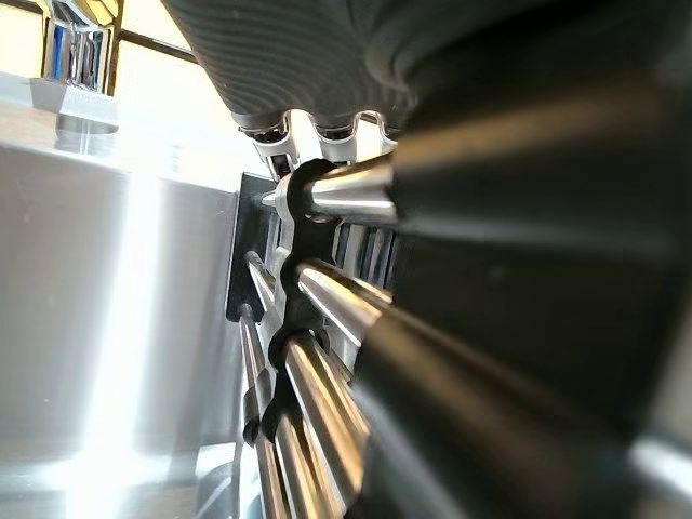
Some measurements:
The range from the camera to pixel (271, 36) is eighty-one millimetres.
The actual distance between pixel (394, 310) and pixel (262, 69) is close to seventy-seven millimetres.
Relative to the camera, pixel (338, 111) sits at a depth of one hundred fourteen millimetres.
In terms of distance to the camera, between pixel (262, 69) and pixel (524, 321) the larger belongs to pixel (262, 69).
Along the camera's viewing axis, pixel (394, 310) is seventy-two millimetres out.
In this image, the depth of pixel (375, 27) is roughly sixty-six millimetres.
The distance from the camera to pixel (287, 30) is seventy-nine millimetres.
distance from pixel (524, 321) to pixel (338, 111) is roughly ninety-three millimetres
